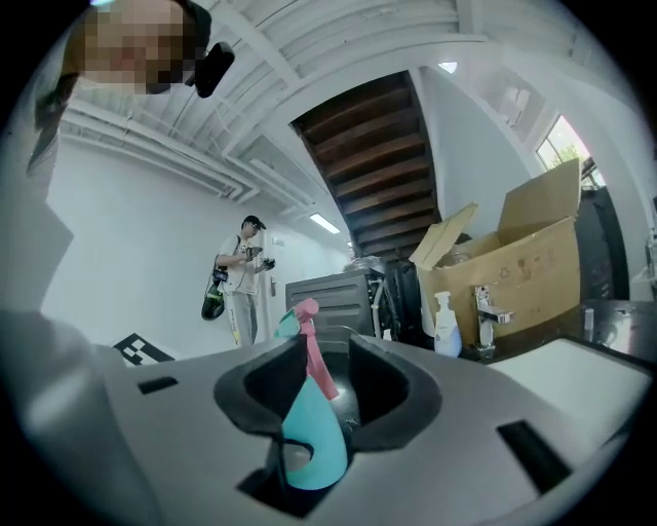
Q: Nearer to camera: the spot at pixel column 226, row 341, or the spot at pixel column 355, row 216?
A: the spot at pixel column 226, row 341
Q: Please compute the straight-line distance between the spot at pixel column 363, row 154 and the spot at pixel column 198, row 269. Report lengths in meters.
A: 2.25 m
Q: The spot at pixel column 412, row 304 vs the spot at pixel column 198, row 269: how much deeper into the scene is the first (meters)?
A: 0.39 m
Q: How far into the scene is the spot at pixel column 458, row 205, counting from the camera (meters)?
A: 1.34 m
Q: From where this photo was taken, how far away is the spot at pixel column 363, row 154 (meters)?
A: 1.48 m
